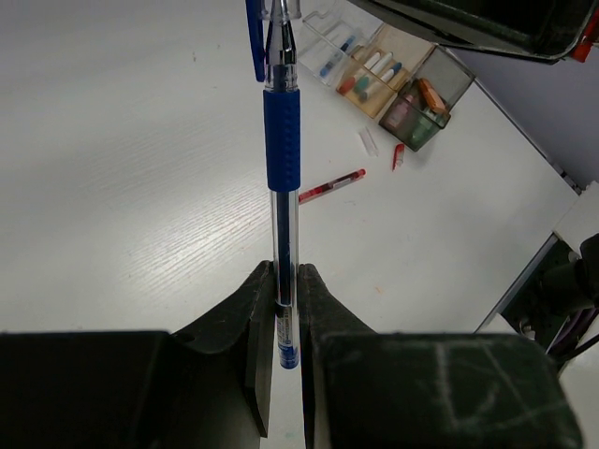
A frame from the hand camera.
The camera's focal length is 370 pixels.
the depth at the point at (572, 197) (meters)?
0.636m
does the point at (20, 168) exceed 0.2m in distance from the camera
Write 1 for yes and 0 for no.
1
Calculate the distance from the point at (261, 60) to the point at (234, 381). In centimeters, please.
7.6cm
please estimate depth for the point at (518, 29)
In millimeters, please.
102mm
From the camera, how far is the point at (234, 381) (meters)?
0.065m
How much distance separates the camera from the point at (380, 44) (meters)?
0.599m
